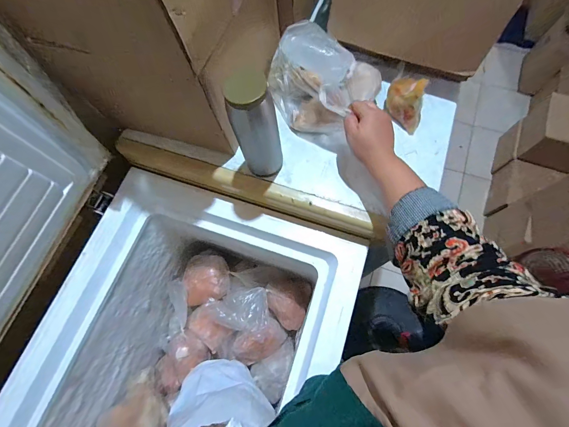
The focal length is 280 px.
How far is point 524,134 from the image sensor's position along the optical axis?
125.9cm

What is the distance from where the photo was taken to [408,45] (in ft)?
1.77

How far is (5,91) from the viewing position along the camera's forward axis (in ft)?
1.24

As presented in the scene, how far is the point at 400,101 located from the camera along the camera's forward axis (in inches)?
21.52

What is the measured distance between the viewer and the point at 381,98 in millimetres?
598

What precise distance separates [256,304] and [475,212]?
1.21 metres

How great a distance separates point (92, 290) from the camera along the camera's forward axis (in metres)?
0.60

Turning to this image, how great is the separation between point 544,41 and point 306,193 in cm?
167.3

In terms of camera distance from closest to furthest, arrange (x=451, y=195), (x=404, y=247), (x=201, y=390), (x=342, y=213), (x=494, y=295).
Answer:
(x=494, y=295)
(x=404, y=247)
(x=342, y=213)
(x=201, y=390)
(x=451, y=195)

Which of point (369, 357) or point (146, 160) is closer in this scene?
point (369, 357)

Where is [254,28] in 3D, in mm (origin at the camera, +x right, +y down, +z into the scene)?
(-58, -357, 549)

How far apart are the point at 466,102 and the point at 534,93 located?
0.38m

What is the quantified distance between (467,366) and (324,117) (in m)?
0.47

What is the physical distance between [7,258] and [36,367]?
243mm

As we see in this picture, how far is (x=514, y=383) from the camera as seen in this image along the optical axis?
159mm

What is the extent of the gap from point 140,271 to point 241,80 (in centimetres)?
50.4

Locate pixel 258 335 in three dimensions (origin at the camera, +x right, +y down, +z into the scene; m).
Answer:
(-0.067, 0.317, 0.740)

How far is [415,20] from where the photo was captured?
0.50 m

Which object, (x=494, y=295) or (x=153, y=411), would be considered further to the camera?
(x=153, y=411)

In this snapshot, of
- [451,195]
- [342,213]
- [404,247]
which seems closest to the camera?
[404,247]

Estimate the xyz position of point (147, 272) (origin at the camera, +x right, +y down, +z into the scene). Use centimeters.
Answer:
(-34.7, 15.0, 72.0)

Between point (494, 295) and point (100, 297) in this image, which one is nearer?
point (494, 295)

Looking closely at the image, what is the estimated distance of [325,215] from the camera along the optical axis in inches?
21.35
